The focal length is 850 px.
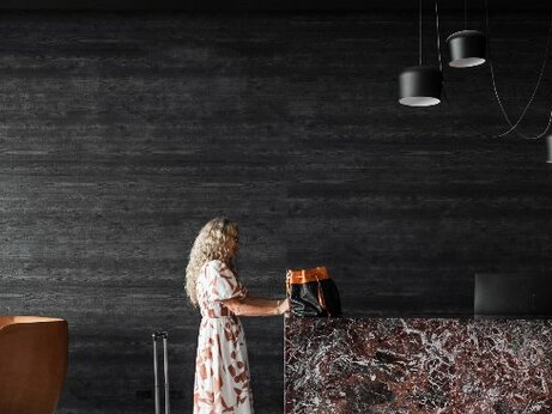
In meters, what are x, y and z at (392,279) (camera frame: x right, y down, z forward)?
(0.90, 0.57, 6.71)

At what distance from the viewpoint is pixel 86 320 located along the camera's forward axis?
6.67 metres

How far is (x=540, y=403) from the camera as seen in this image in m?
4.57

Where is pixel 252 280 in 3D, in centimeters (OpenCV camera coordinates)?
(-19, 58, 667)

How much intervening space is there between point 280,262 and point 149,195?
3.83ft

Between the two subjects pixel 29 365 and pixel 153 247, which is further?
pixel 153 247

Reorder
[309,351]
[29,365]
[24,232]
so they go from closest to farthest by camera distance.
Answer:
[309,351], [29,365], [24,232]

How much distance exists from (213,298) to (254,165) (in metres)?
1.87

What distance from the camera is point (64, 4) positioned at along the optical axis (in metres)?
6.44

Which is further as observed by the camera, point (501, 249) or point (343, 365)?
point (501, 249)

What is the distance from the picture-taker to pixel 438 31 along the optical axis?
6.65m

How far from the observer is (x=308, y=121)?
6.77 metres

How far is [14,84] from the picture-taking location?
6721 millimetres

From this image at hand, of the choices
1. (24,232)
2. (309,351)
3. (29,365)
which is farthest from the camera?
(24,232)

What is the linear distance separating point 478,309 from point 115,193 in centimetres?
308

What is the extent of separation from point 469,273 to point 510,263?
0.33 meters

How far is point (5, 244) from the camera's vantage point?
667cm

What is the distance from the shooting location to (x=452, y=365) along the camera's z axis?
457cm

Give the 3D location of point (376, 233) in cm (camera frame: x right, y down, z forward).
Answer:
(78, 21, 673)

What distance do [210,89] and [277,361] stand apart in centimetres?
222

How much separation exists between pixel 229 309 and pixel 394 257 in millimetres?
2019

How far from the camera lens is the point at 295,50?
22.3ft

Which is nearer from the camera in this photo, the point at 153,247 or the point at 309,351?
the point at 309,351
